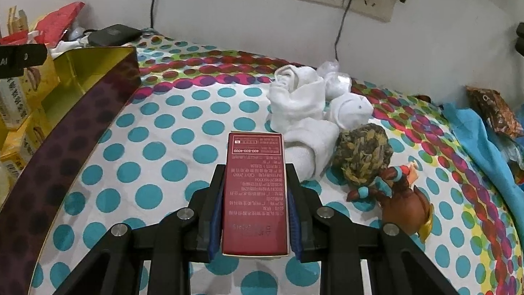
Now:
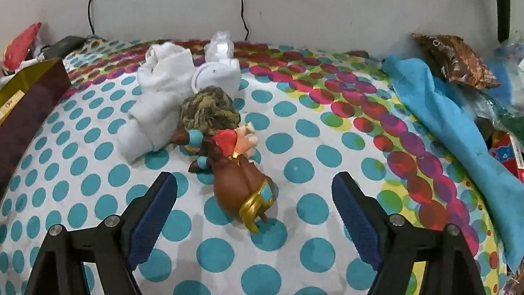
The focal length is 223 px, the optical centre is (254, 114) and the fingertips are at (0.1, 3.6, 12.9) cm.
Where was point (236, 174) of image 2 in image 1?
[419, 202]
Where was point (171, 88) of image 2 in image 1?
[313, 115]
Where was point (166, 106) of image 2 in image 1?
[333, 137]
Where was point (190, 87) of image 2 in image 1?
[330, 116]
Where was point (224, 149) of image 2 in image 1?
[408, 182]
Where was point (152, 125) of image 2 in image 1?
[322, 155]
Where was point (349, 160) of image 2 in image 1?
[444, 189]
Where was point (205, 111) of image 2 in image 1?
[383, 148]
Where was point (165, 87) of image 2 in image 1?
[308, 113]
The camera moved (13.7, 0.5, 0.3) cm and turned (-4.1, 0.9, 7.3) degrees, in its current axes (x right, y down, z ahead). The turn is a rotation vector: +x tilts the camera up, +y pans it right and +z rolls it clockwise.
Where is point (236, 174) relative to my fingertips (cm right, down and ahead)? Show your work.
In image 1: (419, 202)
Lens distortion: too large to triangulate
Depth by eye ≈ 12.5 cm
Right of the camera = (x - centre x) · depth / focal length = (236 - 254) · 12.5 / 223 = -1.0 cm
Down from the camera = (y - centre y) · depth / focal length = (174 - 114) · 12.5 / 223 = 3.4 cm
From the fingertips = (right, down, depth) - fingertips = (-1.0, 3.4, 12.5) - (0.1, 3.6, 12.9) = (-1.1, -0.2, -0.4) cm
Is that point where the fingertips would close? yes
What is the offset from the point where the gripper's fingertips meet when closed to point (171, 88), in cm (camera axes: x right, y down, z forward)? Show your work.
In image 1: (313, 115)
Lens distortion: small
With the camera's turn undone = (313, 115) rotated by (4.1, -0.9, -7.3) degrees = (308, 92)
Parallax in x = 308 - 171 = 137 px
Pixels from centre = 308 - 254 = 54 px
Depth = (focal length · move right - pixels from centre · move ahead) / parallax = (223 · 13.7 - 54 · 0.3) / 137 = (3055.1 - 16.2) / 137 = 3038.9 / 137 = 22.2 cm
Right of the camera ≈ -8.7 cm
Down from the camera ≈ -2.7 cm
From the fingertips = (right, down, depth) - fingertips = (-8.7, -2.7, 22.2) - (0.1, 3.6, 12.9) = (-8.8, -6.3, 9.3) cm
Is that point where the fingertips would close? no
